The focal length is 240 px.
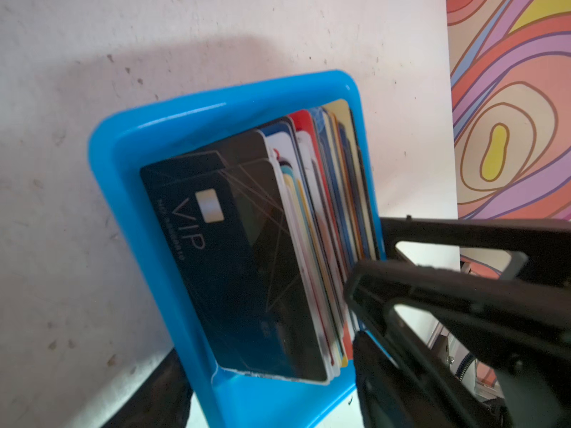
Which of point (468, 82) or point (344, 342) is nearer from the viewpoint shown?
point (344, 342)

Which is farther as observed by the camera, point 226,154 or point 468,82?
point 468,82

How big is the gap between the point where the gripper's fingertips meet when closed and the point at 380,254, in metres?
0.062

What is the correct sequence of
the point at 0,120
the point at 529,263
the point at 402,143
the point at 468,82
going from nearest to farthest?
the point at 0,120, the point at 529,263, the point at 402,143, the point at 468,82

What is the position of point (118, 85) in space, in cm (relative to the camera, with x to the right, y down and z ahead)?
(-6.4, -4.6, 8.9)

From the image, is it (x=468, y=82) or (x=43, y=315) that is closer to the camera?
(x=43, y=315)

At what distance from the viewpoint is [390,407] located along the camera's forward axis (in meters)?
0.068

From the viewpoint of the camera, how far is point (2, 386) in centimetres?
7.1

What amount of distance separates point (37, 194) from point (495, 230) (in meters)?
0.168

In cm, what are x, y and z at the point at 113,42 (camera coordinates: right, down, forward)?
(-6.5, -6.1, 8.7)

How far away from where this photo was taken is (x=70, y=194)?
80mm

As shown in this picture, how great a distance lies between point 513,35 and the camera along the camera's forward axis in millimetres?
389

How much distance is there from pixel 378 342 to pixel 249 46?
0.143 meters

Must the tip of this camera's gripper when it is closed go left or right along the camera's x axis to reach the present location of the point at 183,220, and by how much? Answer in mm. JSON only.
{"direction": "left", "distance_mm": 33}

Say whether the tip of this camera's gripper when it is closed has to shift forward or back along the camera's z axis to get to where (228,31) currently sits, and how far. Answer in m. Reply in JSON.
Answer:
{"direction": "forward", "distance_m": 0.026}

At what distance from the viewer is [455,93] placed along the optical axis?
0.458 m

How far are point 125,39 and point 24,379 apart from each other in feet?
0.383

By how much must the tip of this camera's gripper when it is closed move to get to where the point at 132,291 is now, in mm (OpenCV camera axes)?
(-58, -20, 0)

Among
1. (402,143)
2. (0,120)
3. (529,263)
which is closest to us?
(0,120)

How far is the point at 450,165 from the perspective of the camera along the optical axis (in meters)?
0.408

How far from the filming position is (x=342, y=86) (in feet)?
0.304

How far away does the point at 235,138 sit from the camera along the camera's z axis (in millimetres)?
78

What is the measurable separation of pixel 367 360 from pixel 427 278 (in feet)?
0.112

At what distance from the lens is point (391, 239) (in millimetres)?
115

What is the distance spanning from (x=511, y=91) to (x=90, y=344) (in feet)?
1.953

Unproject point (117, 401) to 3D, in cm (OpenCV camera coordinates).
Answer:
(-6.6, 6.9, 9.2)

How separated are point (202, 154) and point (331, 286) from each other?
0.068 meters
